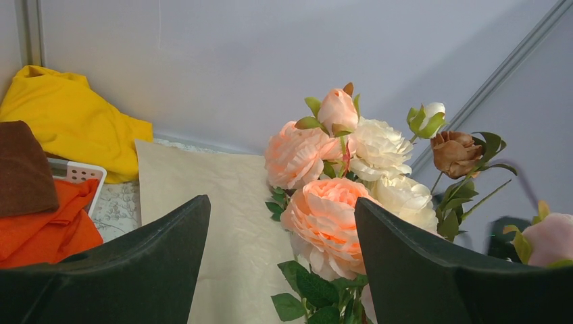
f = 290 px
Can you tell me whether the spot at (319, 266) or the spot at (440, 233) is closer to the camera?
A: the spot at (319, 266)
B: the spot at (440, 233)
A
camera to the spot at (9, 131) distance pls
A: 0.67 m
B: 0.47 m
B
What is the distance between the camera and the spot at (92, 188)?
A: 0.12 m
B: 0.25 m
C: 0.52 m
D: 0.06 m
C
Estimate the true distance between the spot at (319, 266) and the spot at (309, 27).
A: 0.31 m
B: 0.65 m
C: 0.14 m
D: 0.07 m
B
